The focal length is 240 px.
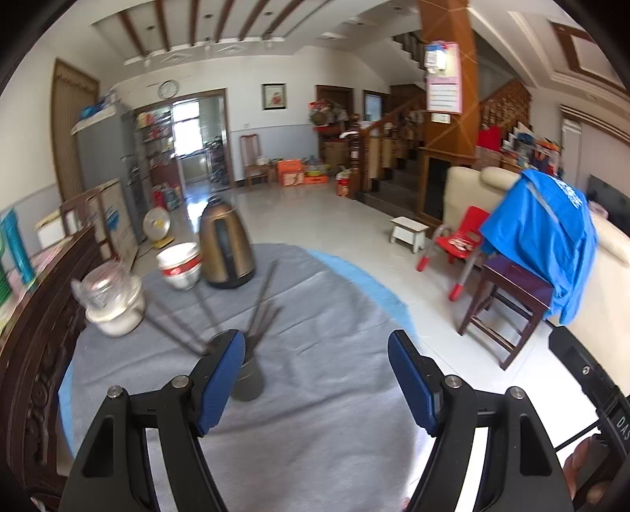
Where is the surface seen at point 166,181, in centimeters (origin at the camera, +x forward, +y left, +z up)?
(359.7, 269.5, 162.8)

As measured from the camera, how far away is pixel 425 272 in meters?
1.729

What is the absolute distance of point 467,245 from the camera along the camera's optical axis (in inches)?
57.87

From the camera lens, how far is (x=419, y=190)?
216.1 cm

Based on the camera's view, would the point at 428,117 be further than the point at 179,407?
Yes

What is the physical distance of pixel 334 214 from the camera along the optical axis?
2819mm

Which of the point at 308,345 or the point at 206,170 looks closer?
the point at 308,345

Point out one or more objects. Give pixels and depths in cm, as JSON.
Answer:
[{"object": "grey-clothed bench", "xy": [323, 394], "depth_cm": 36.8}, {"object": "bronze kettle", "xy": [225, 246], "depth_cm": 51.6}, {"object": "metal utensil holder", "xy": [247, 374], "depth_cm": 32.5}]

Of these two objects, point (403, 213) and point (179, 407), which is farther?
point (403, 213)

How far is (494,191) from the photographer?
4.095 ft

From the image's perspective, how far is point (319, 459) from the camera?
271 mm

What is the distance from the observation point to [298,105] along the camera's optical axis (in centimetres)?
407.4

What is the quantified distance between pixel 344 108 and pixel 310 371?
222.73 inches

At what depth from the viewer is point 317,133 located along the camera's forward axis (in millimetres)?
4570

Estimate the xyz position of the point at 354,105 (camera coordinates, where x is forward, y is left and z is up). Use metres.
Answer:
(4.583, -0.937, 3.811)

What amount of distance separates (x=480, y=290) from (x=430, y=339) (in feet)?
1.259

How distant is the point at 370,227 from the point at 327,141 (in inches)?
123.14

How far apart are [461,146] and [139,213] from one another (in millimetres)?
3488
